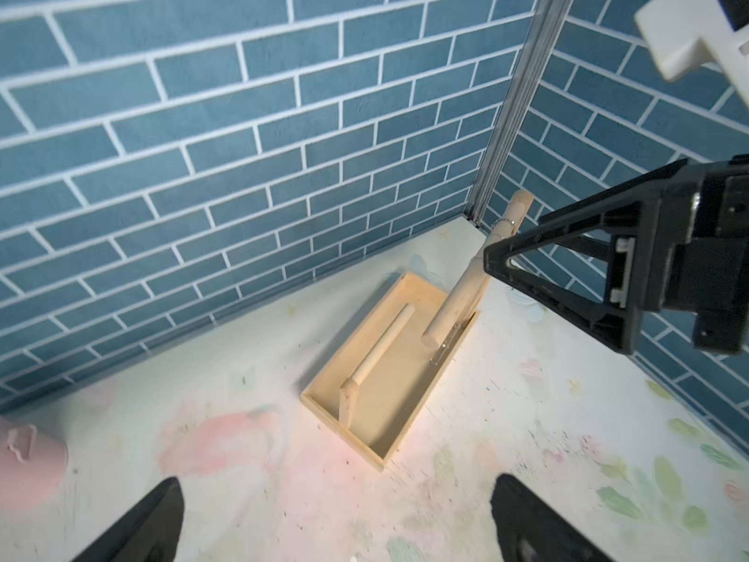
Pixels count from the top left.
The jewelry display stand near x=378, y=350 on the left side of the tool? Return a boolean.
false
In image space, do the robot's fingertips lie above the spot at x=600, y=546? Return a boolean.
true
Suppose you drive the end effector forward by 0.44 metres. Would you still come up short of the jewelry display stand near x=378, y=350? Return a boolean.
false
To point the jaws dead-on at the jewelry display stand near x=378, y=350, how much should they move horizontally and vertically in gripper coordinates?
right 0.049 metres, then down 0.135 metres
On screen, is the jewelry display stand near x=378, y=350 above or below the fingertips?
above
